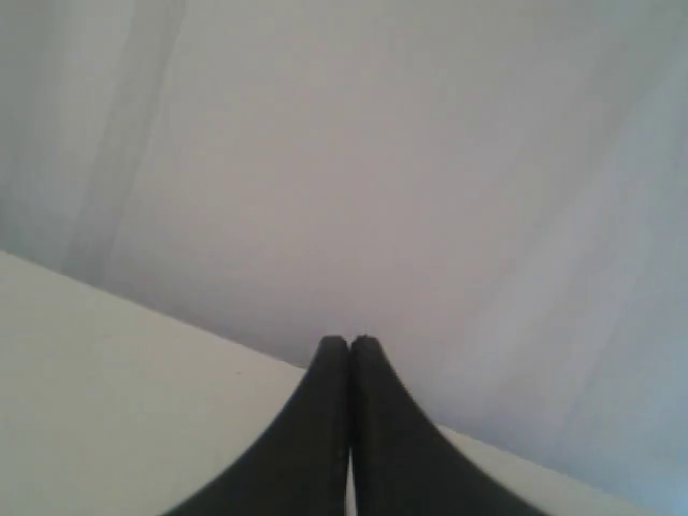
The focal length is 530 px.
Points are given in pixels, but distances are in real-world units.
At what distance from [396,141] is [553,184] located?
0.24 meters

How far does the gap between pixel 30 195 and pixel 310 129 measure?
412 millimetres

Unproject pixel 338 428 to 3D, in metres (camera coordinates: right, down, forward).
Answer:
(-0.001, 0.030, 0.081)

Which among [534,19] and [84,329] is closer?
[84,329]

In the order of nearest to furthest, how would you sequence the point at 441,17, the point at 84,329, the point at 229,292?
the point at 84,329 → the point at 441,17 → the point at 229,292

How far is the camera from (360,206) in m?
0.77

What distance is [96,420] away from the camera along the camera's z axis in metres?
0.48

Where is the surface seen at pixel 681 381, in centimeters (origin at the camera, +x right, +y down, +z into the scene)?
(52.9, 22.9, 83.4)

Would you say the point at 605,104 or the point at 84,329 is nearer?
the point at 84,329

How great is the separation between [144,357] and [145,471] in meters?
0.20

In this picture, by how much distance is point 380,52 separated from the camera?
731mm

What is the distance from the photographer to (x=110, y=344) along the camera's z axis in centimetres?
62.5

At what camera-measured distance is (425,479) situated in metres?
0.07

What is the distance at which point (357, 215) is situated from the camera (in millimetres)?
776

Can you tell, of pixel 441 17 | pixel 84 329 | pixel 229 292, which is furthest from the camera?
pixel 229 292

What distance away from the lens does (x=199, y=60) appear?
0.73 meters

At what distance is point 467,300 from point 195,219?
42.4 cm

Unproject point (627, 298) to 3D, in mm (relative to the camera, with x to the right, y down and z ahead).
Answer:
(429, 97, 804)

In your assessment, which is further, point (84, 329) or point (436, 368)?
point (436, 368)

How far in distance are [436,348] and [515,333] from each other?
0.12m

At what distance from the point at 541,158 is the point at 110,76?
0.61 m

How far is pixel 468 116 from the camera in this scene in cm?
74.8

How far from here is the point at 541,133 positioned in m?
0.75
